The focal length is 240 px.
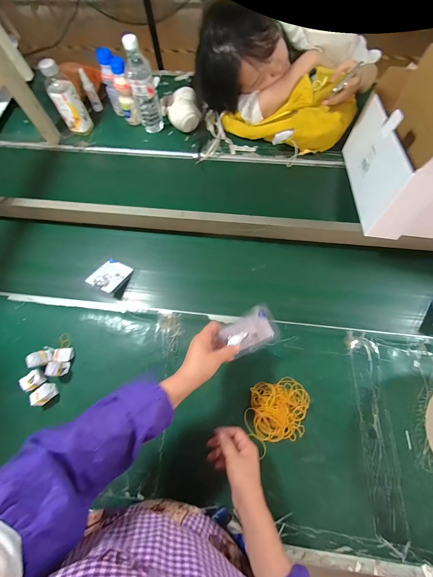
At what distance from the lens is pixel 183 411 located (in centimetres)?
51.4

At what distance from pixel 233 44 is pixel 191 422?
89.9 cm

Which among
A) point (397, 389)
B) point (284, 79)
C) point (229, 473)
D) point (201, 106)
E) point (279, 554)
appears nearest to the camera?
point (279, 554)

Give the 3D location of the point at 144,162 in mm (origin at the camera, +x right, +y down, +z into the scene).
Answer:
(-249, -438, 827)

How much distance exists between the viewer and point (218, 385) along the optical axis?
20.82 inches

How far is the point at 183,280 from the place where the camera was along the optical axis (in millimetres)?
680

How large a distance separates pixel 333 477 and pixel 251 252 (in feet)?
1.654

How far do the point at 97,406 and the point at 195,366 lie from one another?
0.157 meters

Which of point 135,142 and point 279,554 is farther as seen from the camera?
point 135,142

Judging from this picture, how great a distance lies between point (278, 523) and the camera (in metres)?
0.437

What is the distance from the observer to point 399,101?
24.22 inches

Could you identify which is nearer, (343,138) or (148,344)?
(148,344)

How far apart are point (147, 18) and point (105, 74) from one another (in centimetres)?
103.3

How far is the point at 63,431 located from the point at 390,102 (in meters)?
1.000

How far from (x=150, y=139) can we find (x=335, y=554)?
3.752ft

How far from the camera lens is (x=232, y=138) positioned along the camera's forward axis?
0.785 m

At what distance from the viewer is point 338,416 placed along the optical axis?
49.1 centimetres

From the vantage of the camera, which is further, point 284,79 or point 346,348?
point 284,79

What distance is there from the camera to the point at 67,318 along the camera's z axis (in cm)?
58.0

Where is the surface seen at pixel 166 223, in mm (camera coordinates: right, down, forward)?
(-139, -181, 669)

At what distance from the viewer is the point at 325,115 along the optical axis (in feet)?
2.151

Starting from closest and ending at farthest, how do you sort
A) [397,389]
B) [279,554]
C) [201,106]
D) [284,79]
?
[279,554]
[397,389]
[284,79]
[201,106]

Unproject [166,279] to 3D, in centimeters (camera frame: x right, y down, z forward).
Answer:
(-14.1, -2.6, 67.0)
